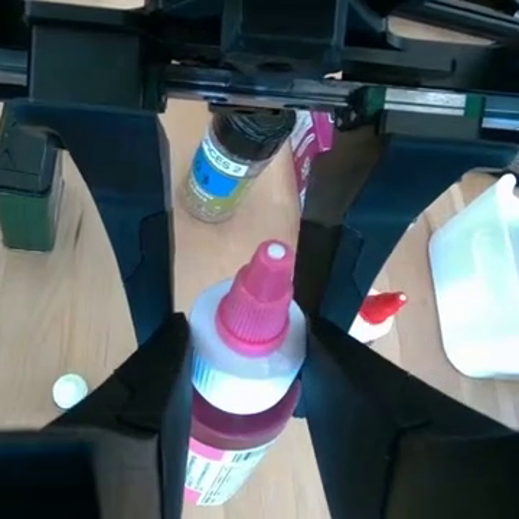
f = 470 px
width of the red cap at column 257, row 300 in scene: 0.012 metres
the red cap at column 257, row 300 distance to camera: 0.088 metres
